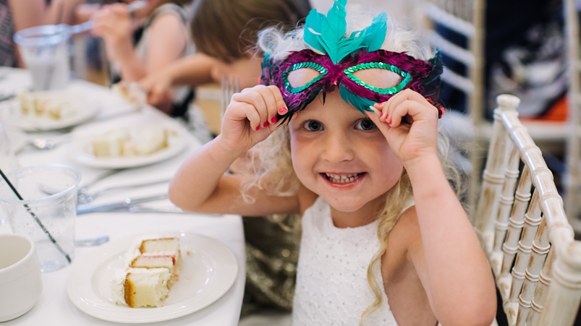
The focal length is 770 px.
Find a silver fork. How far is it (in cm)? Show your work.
Pixel: (100, 191)
Endpoints: (77, 199), (170, 178)
Apparent size = sqrt((170 - 77)^2 + (199 - 178)^2) = 95 px
Physical size: about 11.4 cm
Distance from the camera = focal length * physical size / apparent size = 770 * 11.4 / 95 = 92.4 cm
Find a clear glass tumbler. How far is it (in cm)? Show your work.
Pixel: (43, 209)
Endpoints: (29, 167), (62, 267)
Apparent size = sqrt((62 - 29)^2 + (267 - 167)^2) = 105 px
Physical size: about 10.7 cm
Distance from the camera = focal length * physical size / apparent size = 770 * 10.7 / 105 = 78.5 cm
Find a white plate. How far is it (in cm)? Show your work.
Pixel: (183, 294)
Endpoints: (66, 290), (236, 269)
Apparent size = sqrt((236 - 66)^2 + (290 - 269)^2) = 171 px
Physical size: about 16.9 cm
Distance from the camera = focal length * physical size / apparent size = 770 * 16.9 / 171 = 76.1 cm
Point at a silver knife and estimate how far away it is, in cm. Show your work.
Pixel: (119, 204)
Endpoints: (77, 212), (168, 196)
Apparent size = sqrt((168 - 77)^2 + (212 - 196)^2) = 92 px
Physical size: about 10.8 cm
Distance from the camera = focal length * physical size / apparent size = 770 * 10.8 / 92 = 90.4 cm
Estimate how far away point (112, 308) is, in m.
0.72
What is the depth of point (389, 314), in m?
0.79
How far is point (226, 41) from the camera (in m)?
1.14
